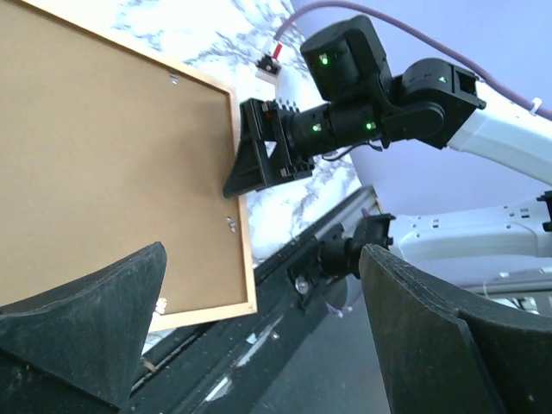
Q: How far would I have to move to get from the surface at column 349, row 374 to the surface at column 238, row 332 in a straight line, in mm? Just the number.
A: 273
Q: From the surface at column 525, row 293, how far is the surface at column 310, row 191, in mm? Just the number.
A: 437
Q: Camera-to-surface at column 185, row 345 range, in mm? Just the number.
A: 385
Q: hey which is further back, the surface at column 238, row 332 or the surface at column 525, row 293
A: surface at column 525, row 293
Q: the depth at the surface at column 310, row 191, in mm? Just the number.
A: 643
Q: Which object lies further away from the lens, the surface at column 492, row 379 or the surface at column 235, row 304?
A: surface at column 235, row 304
Q: How far does the surface at column 349, row 374 lie from the point of view of this shot, in mm? Just the number.
A: 601
Q: need distance the surface at column 235, row 304 to the surface at column 185, row 345
In mm, please. Just the number.
A: 86
